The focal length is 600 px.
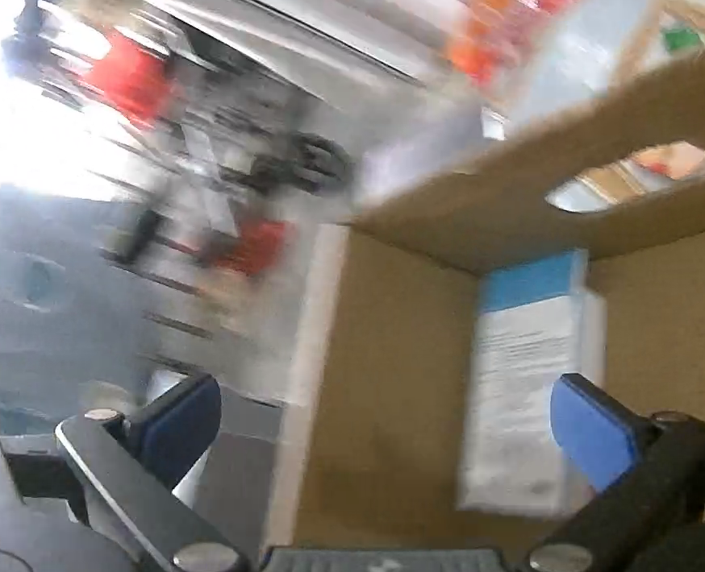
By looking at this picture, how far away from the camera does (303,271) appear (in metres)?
1.988

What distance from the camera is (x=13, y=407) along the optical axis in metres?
2.094

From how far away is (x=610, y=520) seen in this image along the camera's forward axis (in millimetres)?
65

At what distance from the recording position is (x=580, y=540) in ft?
0.205

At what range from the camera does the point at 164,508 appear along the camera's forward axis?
70mm

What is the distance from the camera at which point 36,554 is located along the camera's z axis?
5.8 cm

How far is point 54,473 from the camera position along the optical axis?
7.7 centimetres

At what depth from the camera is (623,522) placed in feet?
0.212
